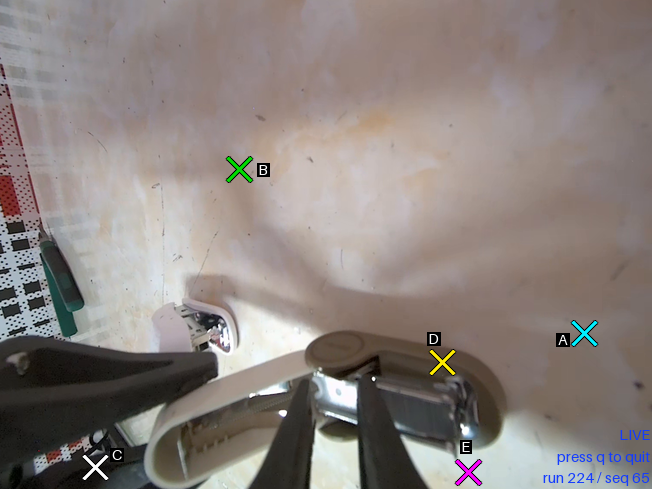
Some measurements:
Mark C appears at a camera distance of 4.6 inches.
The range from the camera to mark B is 5.7 inches.
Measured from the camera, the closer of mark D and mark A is mark A.
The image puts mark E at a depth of 4.1 inches.
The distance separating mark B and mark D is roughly 4.7 inches.
